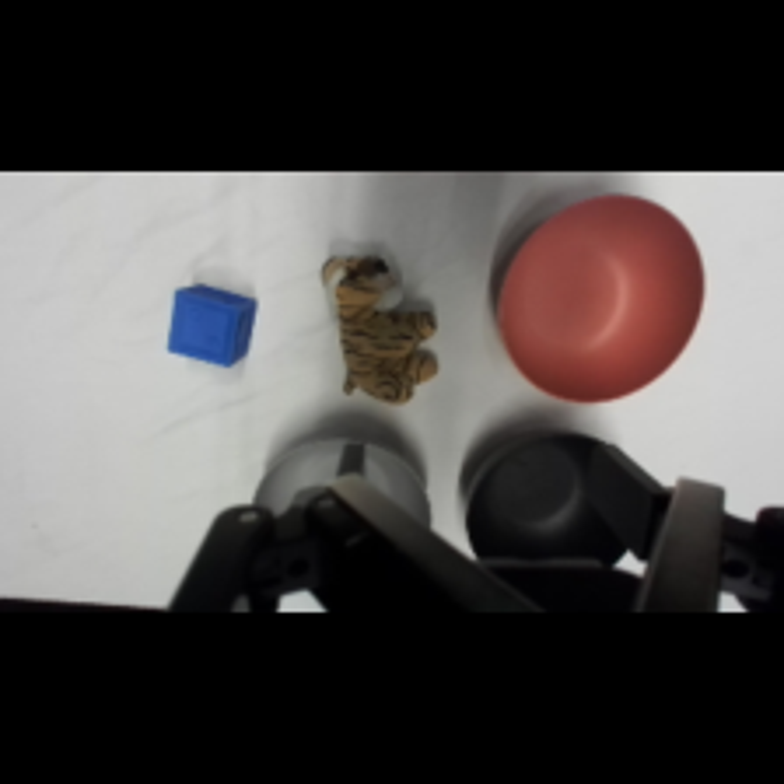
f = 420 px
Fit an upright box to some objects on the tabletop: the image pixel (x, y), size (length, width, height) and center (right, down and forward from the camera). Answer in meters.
1. tiger plush toy: [379, 344]; [0.123, 0.093, 0.082]; [-0.008, -0.058, 0.384] m
2. blue cube: [215, 327]; [0.063, 0.062, 0.049]; [-0.161, -0.064, 0.395] m
3. red bowl: [607, 292]; [0.172, 0.168, 0.056]; [0.187, -0.081, 0.397] m

